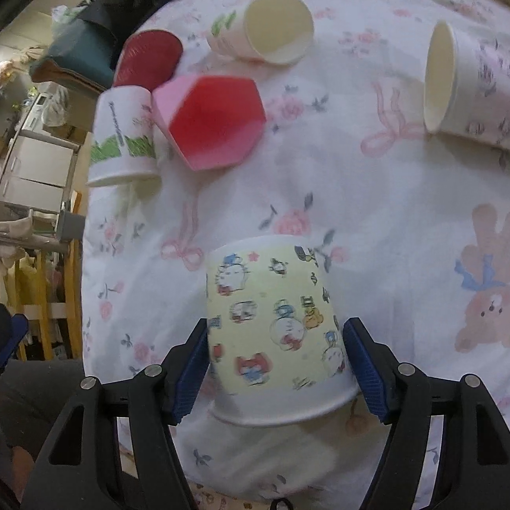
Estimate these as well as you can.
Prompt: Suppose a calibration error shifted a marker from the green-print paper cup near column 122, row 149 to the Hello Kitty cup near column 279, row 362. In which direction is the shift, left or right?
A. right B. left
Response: A.

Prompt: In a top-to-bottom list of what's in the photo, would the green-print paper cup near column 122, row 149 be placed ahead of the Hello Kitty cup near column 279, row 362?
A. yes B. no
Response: A.

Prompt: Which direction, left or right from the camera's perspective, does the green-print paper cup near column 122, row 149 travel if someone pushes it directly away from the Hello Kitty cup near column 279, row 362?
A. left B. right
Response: A.

